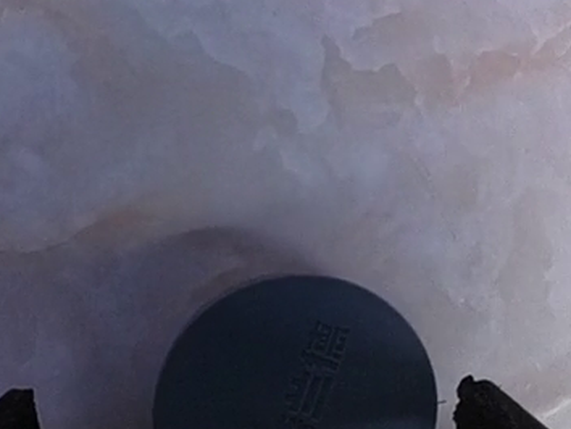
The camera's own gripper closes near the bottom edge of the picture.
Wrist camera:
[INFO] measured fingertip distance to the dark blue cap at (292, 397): 1.0 centimeters
